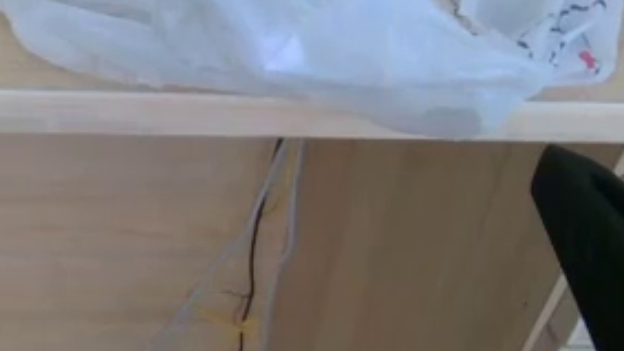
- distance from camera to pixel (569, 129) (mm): 316
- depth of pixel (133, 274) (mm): 936
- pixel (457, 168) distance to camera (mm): 517
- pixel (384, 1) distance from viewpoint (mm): 194
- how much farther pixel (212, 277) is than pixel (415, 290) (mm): 372
